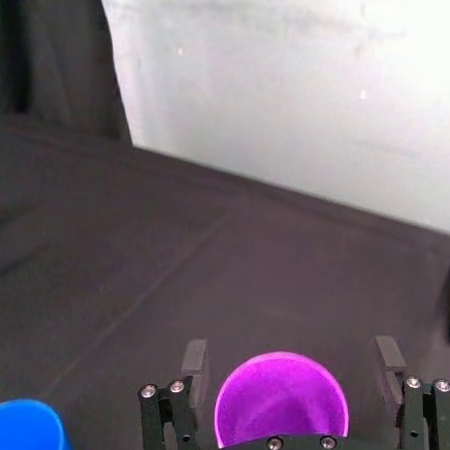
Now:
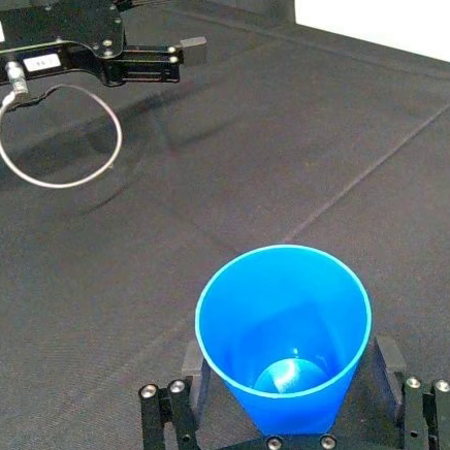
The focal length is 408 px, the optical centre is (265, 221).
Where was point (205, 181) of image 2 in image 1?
[5, 315]
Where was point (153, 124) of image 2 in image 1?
out of view
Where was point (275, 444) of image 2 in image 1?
on the gripper
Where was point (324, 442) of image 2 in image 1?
on the gripper
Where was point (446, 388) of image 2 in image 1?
on the gripper
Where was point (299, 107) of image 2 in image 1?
[105, 229]
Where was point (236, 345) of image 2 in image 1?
out of view
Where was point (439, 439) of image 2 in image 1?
on the gripper
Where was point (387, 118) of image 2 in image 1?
[177, 233]
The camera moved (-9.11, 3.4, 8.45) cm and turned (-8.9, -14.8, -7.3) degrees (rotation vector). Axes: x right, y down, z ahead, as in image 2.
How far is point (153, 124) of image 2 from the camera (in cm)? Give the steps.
Same point in image 1: out of view, so can't triangulate
Depth ≈ 42.0 cm
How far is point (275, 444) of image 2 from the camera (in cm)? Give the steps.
Same point in image 1: it moves with the camera, so can't triangulate
Depth ≈ 12.2 cm
